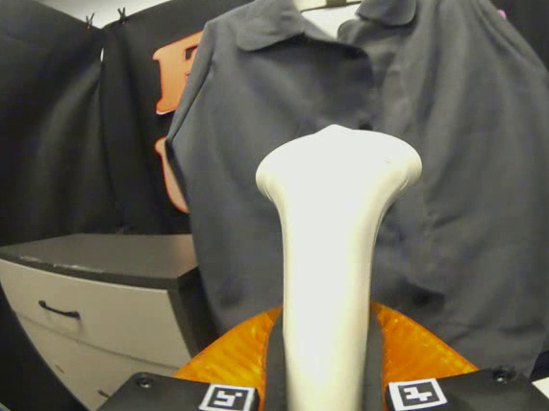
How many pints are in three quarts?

There are six pints in three quarts.

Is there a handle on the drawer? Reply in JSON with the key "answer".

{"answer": "yes"}

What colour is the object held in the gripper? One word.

White

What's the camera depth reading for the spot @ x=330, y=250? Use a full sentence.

The spot @ x=330, y=250 is at a depth of 12.1 cm.

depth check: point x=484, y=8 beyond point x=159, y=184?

No.

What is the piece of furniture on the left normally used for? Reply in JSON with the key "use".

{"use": "storing things in drawers"}

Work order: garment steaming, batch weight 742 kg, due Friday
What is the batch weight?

742 kg

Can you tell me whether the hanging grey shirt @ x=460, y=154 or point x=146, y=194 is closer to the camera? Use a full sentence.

In the depth comparison of the hanging grey shirt @ x=460, y=154 and point x=146, y=194, the closer one is the hanging grey shirt @ x=460, y=154.

